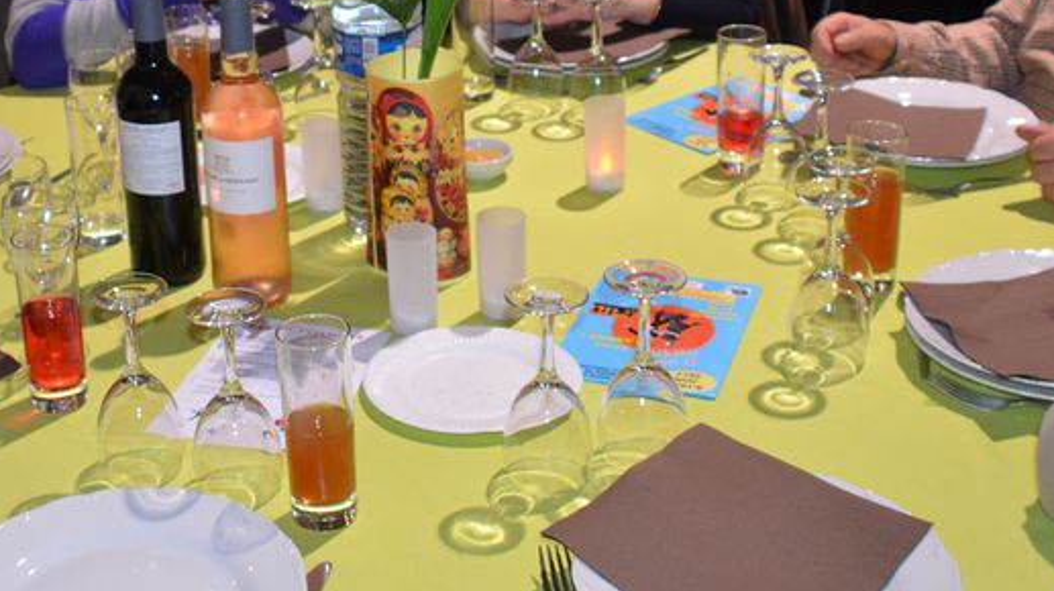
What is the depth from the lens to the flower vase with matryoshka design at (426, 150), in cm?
177.9
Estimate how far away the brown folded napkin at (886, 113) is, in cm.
220.0
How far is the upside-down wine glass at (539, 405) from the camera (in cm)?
145.3
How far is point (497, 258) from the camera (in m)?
1.758
